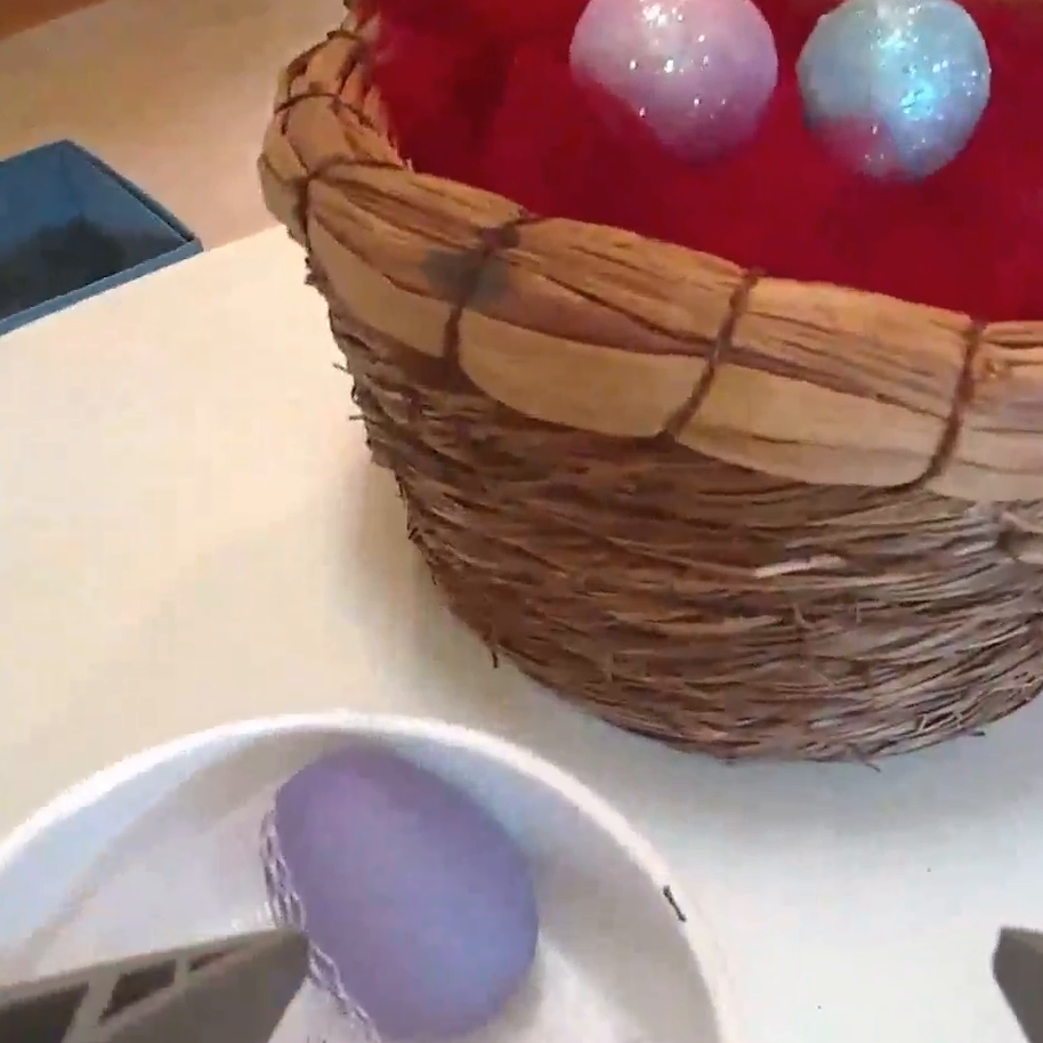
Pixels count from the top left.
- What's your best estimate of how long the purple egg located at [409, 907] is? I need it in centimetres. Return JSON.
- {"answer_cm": 5}
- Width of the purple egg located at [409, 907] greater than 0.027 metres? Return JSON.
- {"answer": true}
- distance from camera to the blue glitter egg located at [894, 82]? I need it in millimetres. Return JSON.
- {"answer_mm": 215}
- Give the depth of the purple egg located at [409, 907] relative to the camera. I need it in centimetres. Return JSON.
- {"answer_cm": 18}
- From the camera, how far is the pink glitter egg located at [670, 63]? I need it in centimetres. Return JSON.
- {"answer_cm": 20}
